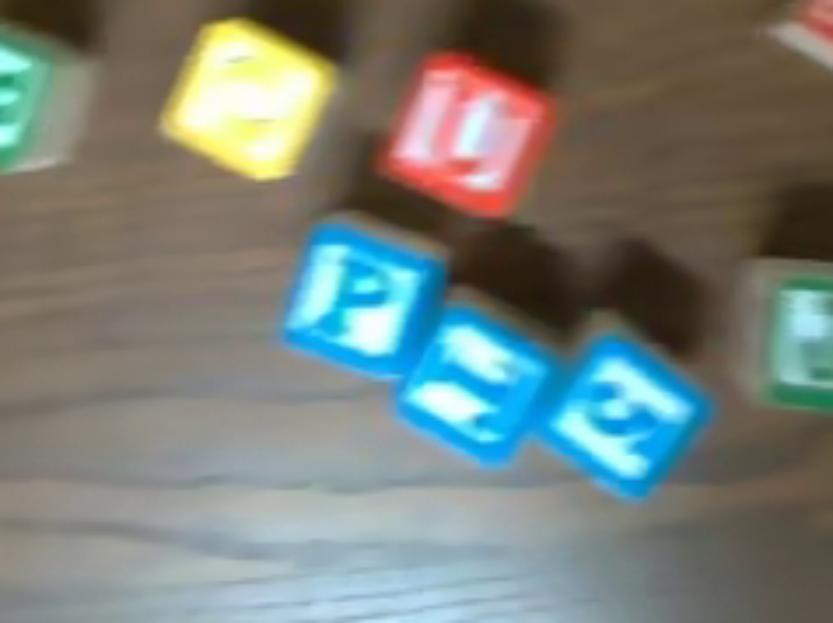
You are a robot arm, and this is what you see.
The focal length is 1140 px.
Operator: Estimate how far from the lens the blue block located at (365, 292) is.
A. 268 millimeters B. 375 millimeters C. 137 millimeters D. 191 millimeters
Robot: A. 268 millimeters
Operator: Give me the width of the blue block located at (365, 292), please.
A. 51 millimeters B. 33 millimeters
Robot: B. 33 millimeters
